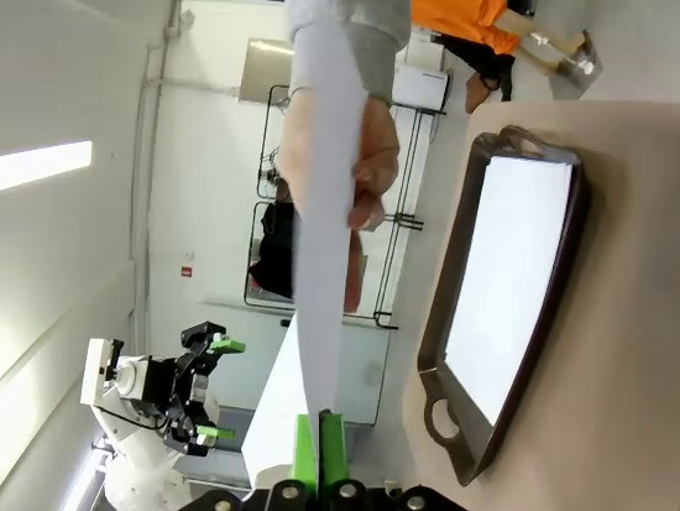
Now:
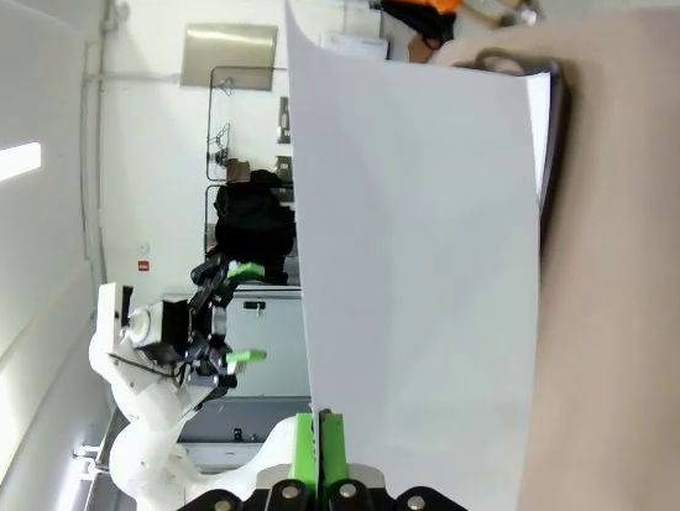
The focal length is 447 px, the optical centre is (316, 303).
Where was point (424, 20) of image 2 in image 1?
[482, 59]
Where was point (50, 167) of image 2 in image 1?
[100, 166]
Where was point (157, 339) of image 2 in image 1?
[139, 397]
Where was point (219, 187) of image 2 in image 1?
[268, 205]
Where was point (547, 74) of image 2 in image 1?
[567, 165]
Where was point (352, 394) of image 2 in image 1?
out of view
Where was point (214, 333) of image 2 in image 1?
[192, 400]
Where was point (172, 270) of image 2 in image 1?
[214, 279]
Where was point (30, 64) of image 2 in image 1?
[89, 64]
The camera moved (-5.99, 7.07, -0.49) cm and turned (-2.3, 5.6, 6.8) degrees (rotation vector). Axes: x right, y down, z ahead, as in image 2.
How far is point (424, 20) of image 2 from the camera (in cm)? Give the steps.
Match in image 1: (482, 59)
Lens distortion: too large to triangulate
Depth ≈ 211.1 cm
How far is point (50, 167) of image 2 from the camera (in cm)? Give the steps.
Match in image 1: (100, 166)
Lens distortion: too large to triangulate
Depth ≈ 289.0 cm
